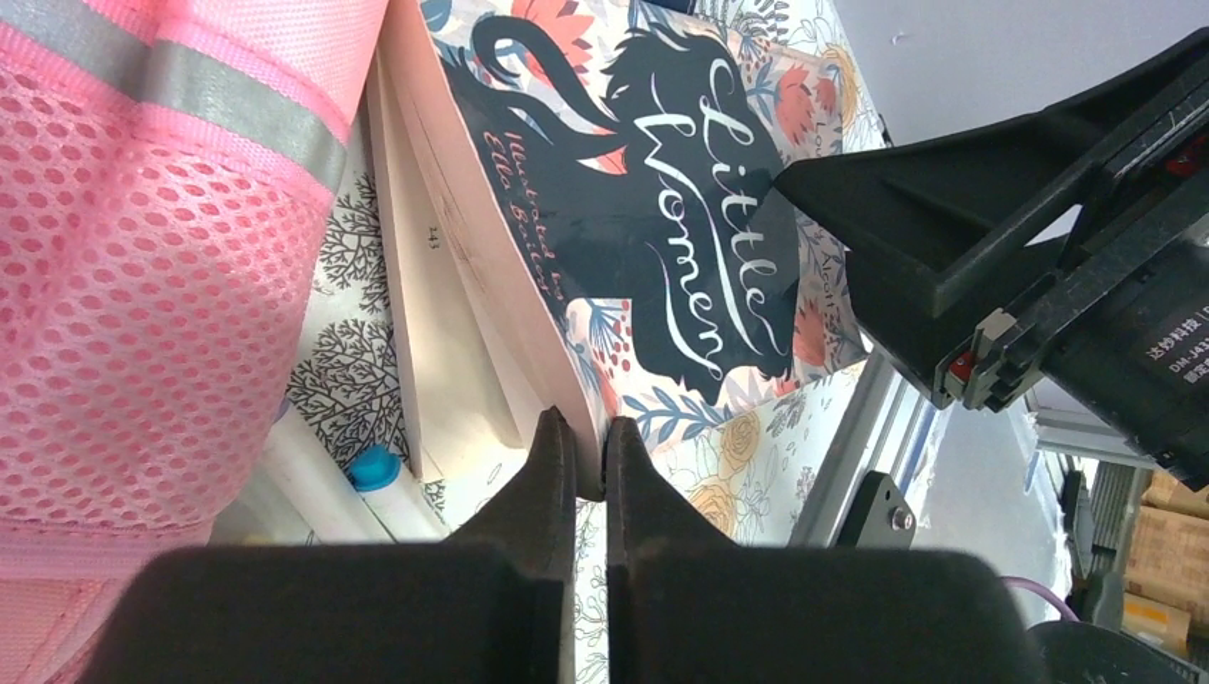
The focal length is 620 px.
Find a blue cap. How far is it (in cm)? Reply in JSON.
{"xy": [374, 468], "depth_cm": 15.2}
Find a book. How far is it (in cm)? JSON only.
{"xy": [642, 214], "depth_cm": 19.5}
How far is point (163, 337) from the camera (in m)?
0.10
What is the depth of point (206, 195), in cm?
9.5
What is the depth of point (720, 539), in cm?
8.5
